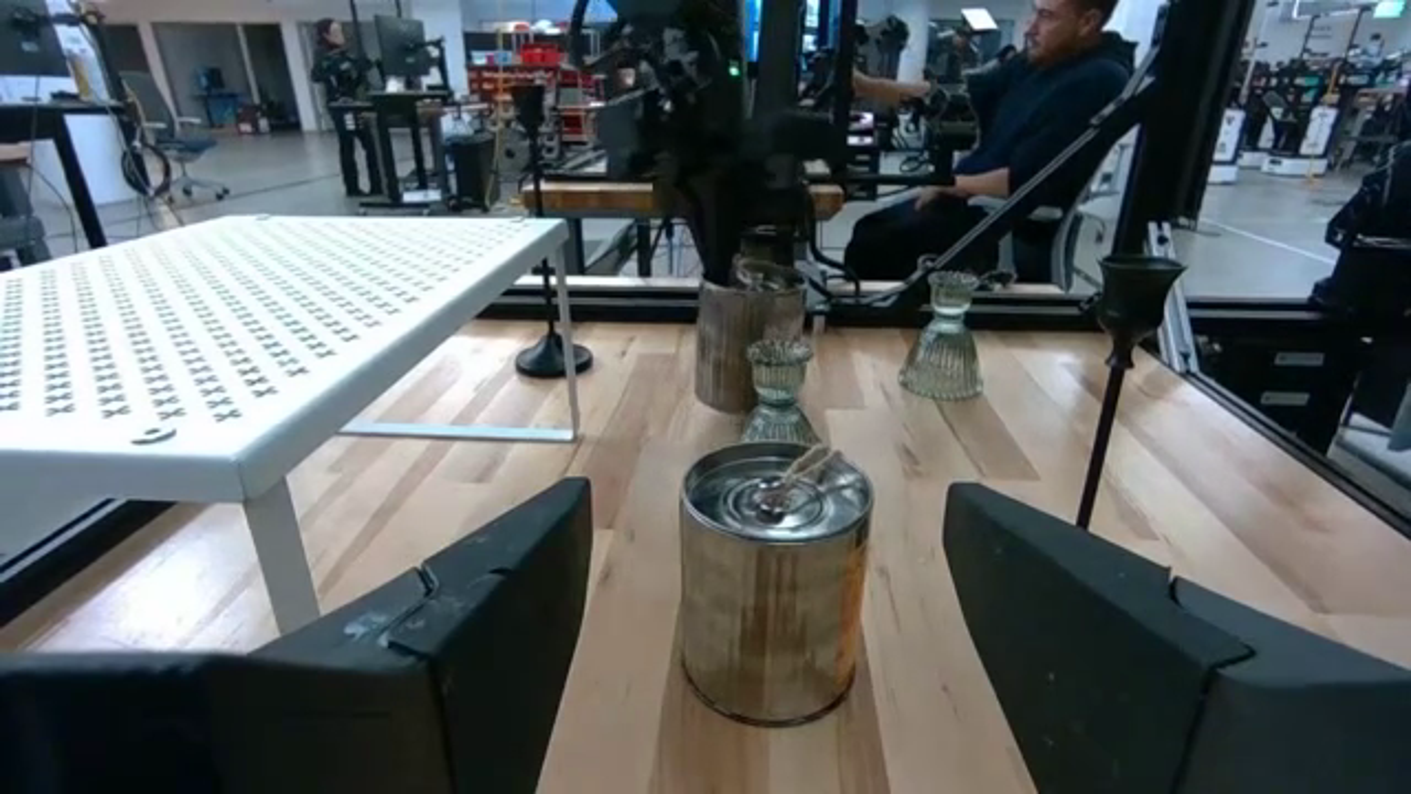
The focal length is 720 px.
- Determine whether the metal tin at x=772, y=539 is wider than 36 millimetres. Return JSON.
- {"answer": true}
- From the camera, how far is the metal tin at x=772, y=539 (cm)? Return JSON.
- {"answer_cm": 25}
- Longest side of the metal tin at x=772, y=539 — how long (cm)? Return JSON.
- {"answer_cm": 11}
